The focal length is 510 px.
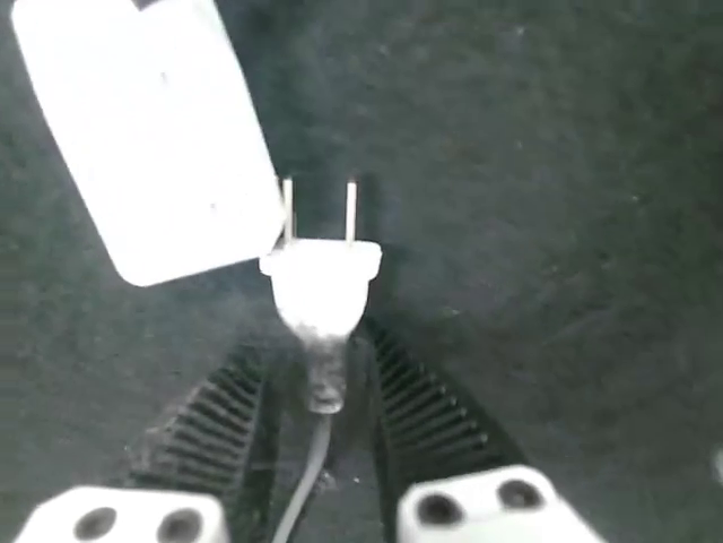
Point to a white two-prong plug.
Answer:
[322,277]

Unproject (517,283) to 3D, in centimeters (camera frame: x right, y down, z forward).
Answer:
(3.7, 0.4, 11.7)

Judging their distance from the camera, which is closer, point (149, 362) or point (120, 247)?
point (120, 247)

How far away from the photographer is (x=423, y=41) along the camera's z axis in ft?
0.315

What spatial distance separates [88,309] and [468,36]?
0.335 ft

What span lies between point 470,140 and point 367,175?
22 millimetres

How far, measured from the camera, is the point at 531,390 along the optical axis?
0.130 meters

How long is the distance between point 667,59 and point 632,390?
0.256 ft

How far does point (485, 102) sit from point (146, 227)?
68 mm

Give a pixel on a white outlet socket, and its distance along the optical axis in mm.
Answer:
(148,136), 83 mm

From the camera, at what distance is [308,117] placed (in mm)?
102

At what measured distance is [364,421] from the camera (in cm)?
13.4

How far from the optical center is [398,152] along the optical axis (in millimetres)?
105

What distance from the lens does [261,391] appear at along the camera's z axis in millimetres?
104

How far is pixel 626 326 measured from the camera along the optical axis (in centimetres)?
12.1

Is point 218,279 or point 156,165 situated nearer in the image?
point 156,165

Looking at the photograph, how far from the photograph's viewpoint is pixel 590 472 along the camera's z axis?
0.461 feet

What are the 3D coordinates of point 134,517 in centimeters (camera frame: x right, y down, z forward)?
(-3.0, 3.5, 7.1)
